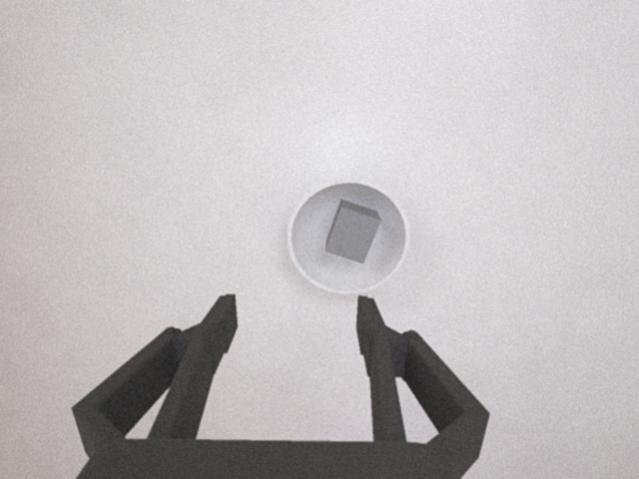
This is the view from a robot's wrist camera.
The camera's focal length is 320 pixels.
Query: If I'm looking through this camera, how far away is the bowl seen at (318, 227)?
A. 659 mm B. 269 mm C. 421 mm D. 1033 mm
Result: B
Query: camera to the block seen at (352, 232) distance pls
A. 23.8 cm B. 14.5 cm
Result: A
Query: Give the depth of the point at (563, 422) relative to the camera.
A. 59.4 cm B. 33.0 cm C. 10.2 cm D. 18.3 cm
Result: B
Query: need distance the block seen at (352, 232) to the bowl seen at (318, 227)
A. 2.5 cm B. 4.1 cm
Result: B
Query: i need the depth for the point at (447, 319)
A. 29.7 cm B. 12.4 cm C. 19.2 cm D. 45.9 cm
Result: A
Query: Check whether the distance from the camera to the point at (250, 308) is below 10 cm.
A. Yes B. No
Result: B
